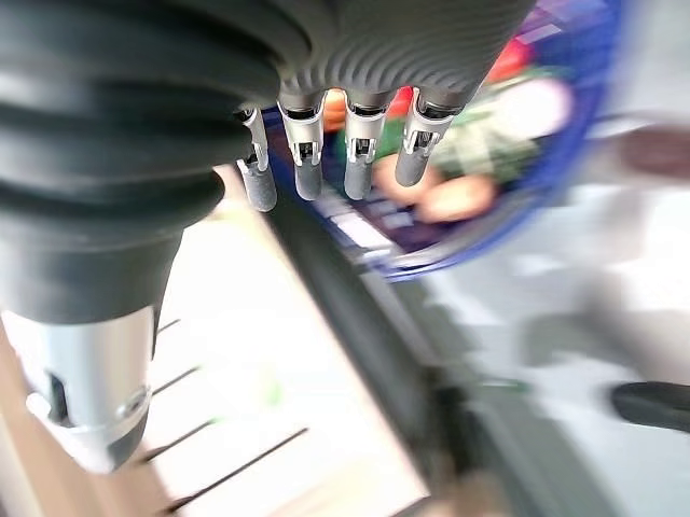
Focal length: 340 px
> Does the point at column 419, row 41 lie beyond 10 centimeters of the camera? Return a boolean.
False
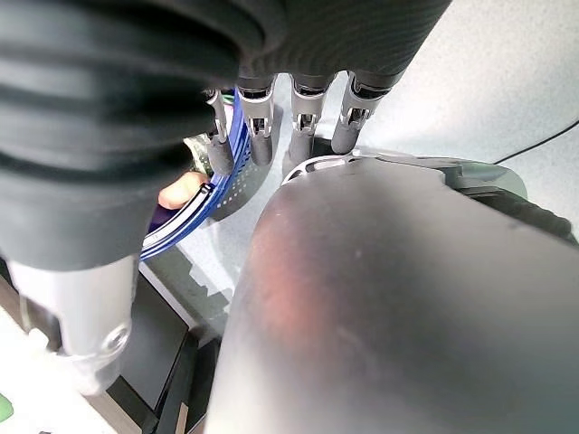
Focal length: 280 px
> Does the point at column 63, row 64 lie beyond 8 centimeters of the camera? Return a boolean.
False
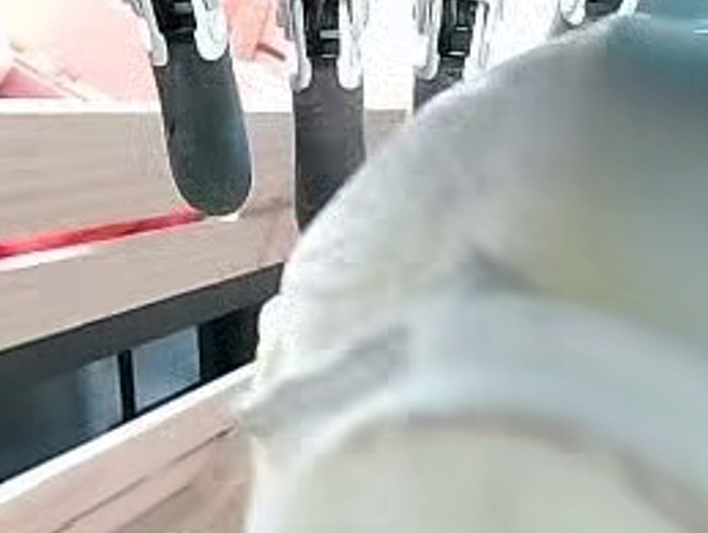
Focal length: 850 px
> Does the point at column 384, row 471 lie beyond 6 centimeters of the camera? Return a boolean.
True
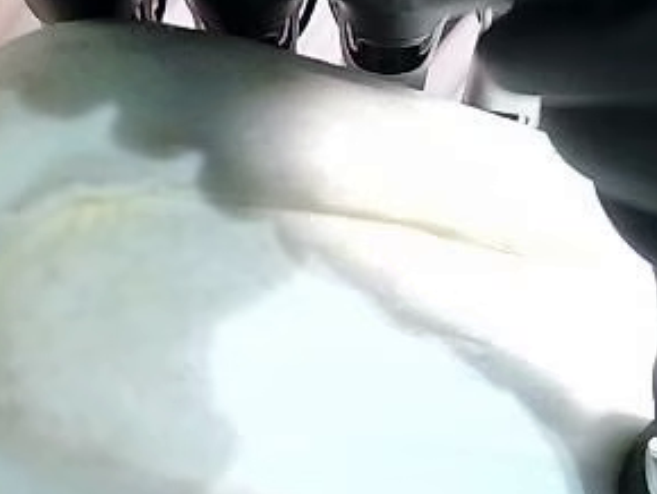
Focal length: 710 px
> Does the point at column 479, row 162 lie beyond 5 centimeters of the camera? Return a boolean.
True
